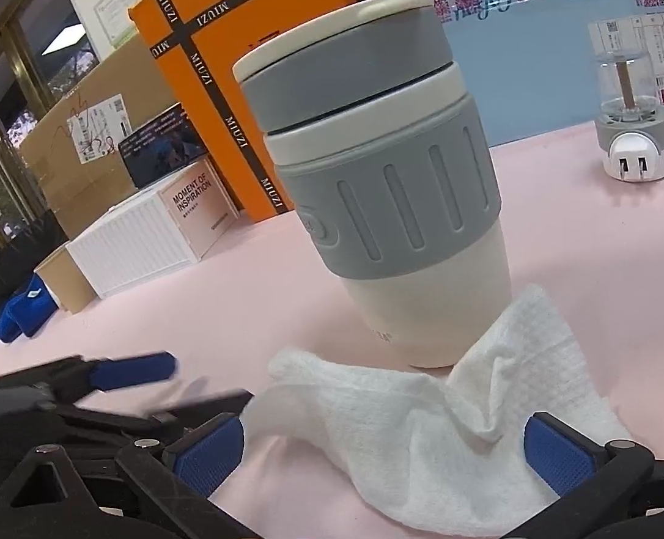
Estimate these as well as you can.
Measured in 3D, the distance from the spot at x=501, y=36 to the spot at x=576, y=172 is 15 centimeters.
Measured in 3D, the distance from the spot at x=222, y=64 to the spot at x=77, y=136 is 34 centimeters.
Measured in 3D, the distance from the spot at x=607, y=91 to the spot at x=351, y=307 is 23 centimeters.
